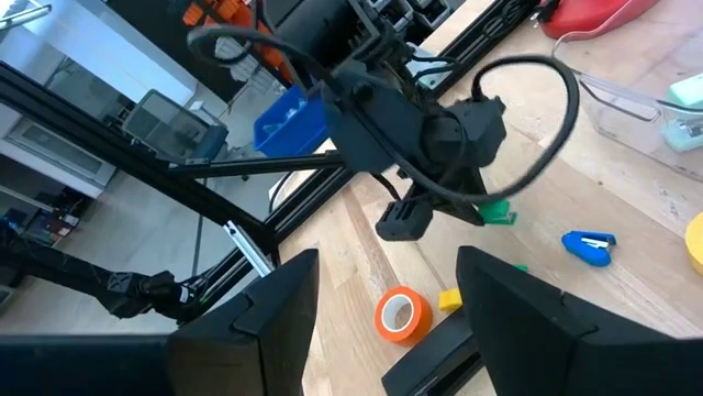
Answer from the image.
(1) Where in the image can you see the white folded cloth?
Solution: no white folded cloth in this image
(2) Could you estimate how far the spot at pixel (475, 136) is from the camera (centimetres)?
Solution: 27.3 centimeters
